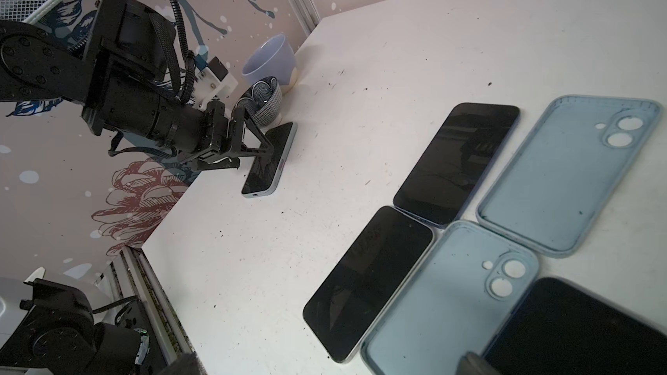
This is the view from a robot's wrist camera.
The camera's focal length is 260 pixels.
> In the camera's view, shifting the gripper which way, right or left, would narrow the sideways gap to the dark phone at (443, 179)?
right
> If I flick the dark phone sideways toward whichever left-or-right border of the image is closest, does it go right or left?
right
